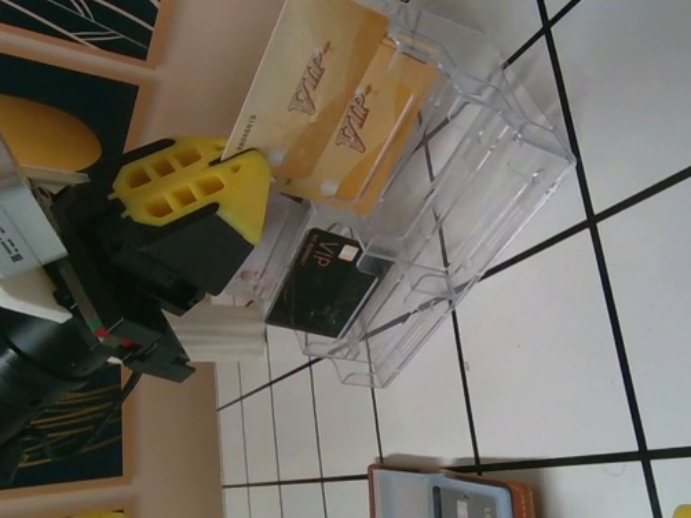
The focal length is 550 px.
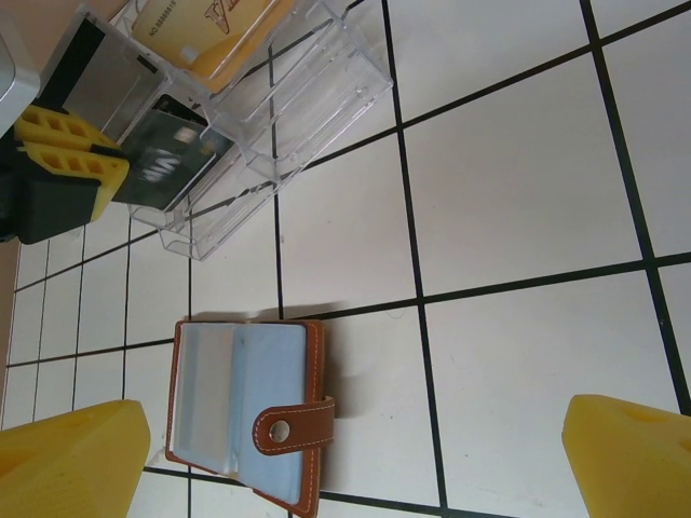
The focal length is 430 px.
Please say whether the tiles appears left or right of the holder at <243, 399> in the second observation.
right
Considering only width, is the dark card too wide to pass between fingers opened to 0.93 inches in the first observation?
yes
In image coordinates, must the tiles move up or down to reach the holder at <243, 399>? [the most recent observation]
down
